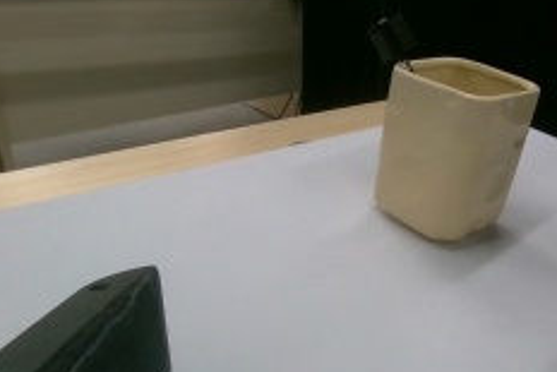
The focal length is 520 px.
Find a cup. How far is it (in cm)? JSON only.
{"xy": [459, 114], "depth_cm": 31.7}
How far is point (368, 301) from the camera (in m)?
0.312
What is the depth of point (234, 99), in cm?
175.0
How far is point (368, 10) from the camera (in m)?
1.295
